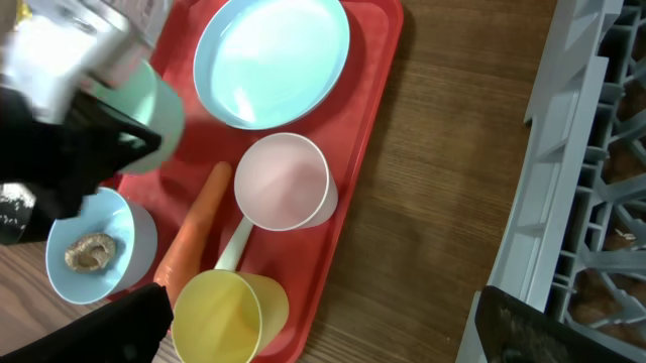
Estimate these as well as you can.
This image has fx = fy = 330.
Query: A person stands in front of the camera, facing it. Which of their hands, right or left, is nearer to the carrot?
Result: right
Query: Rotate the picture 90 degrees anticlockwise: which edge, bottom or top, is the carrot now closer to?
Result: bottom
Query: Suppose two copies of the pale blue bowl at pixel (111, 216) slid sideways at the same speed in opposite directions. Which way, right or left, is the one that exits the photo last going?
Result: right
